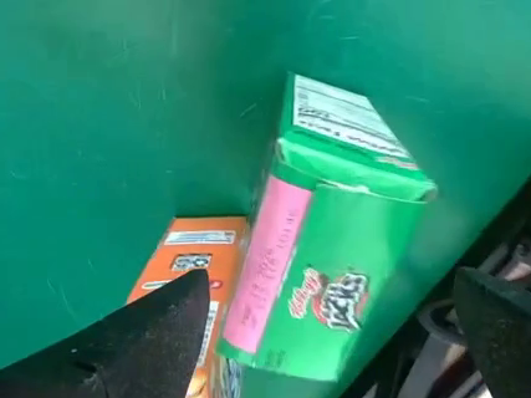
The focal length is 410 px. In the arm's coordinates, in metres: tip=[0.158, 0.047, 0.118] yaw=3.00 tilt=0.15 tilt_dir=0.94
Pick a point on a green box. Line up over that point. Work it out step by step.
Green box: pixel (332, 300)
Spot straight below the gripper: (341, 291)
Error right in the picture ≈ -0.003 m
Error up in the picture ≈ -0.003 m
Picture right, in the arm's axes = (cos(yaw), sin(yaw)) = (cos(3.00), sin(3.00)) = (-0.990, 0.141)
Picture up, in the arm's axes = (-sin(yaw), cos(yaw)) = (-0.141, -0.990)
Move = error right * picture right + error up * picture up = -0.003 * (-0.990, 0.141) + (-0.003) * (-0.141, -0.990) = (0.003, 0.003) m
Target = tip + move = (0.158, 0.047) + (0.003, 0.003) = (0.161, 0.050) m
Length of the move = sqrt(0.003^2 + 0.003^2) = 0.004 m
Lined up before the move (within 0.02 m)? 0.004 < 0.02, so yes
